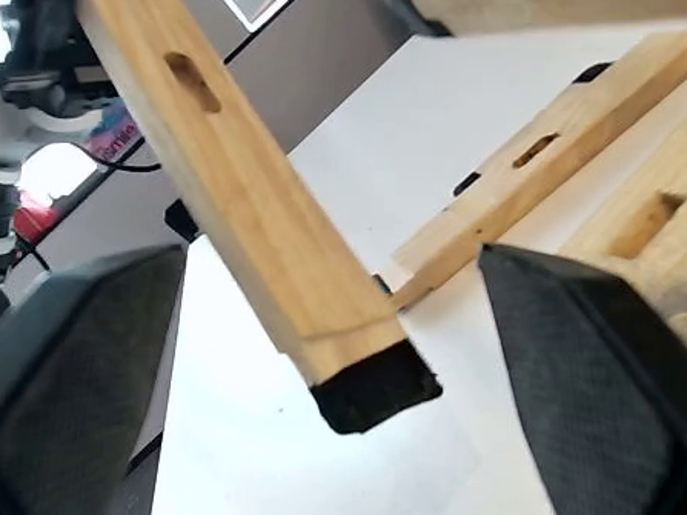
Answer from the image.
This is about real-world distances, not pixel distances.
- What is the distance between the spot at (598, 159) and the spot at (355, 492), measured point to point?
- About 22.3cm.
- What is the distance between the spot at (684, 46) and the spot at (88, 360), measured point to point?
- About 32.8cm.
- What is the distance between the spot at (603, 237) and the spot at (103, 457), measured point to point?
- About 20.3cm.
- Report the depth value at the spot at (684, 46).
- Depth: 26.5cm.
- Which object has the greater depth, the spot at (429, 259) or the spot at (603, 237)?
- The more distant is the spot at (429, 259).
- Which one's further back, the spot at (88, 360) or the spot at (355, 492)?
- The spot at (355, 492) lies farther out.
